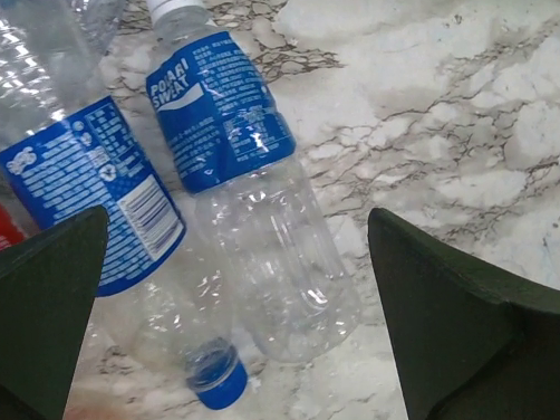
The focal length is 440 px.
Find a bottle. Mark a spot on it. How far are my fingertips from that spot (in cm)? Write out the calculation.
Where the fingertips would meet: at (237, 218), depth ≈ 14.9 cm
Bottle: at (232, 143), depth ≈ 21.1 cm
Forward = object depth − fingertip depth = 21.1 − 14.9 = 6.2 cm
Right of the fingertips ≈ -0.5 cm
Down from the fingertips ≈ -2.8 cm
Straight-line distance = √(forward² + right² + down²) = √(6.2² + (-0.5)² + (-2.8)²) = 6.8 cm
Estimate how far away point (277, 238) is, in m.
0.275
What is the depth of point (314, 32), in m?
0.296
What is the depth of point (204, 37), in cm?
21.9
